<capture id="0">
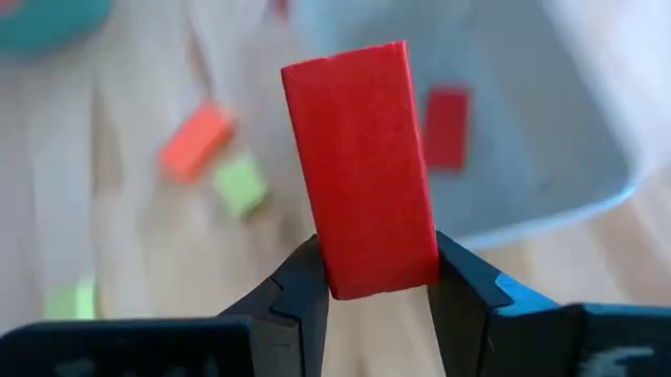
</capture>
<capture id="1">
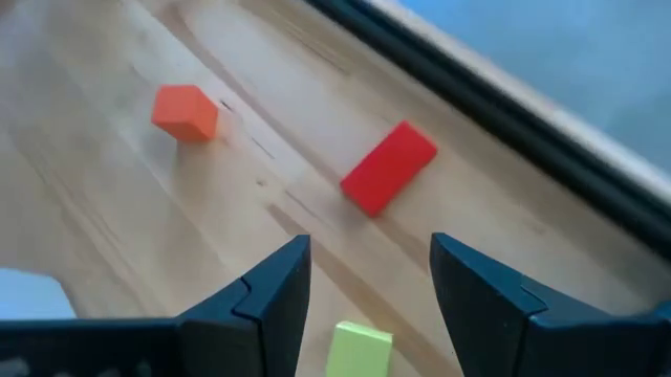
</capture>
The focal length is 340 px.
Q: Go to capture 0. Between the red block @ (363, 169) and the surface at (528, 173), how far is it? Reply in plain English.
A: Taking depth into account, the surface at (528, 173) and the red block @ (363, 169) are 20.7 cm apart.
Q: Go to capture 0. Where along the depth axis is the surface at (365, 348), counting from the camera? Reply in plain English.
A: Seen from the camera, the surface at (365, 348) lies at a depth of 22.9 cm.
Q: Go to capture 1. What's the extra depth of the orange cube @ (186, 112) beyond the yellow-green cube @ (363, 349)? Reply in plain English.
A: The depth of the orange cube @ (186, 112) exceeds that of the yellow-green cube @ (363, 349) by 5.7 cm.
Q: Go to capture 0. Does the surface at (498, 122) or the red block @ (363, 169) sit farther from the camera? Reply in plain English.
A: Looking at the surface at (498, 122) and the red block @ (363, 169), the one further back is the surface at (498, 122).
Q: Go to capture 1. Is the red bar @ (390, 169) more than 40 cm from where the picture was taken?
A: no
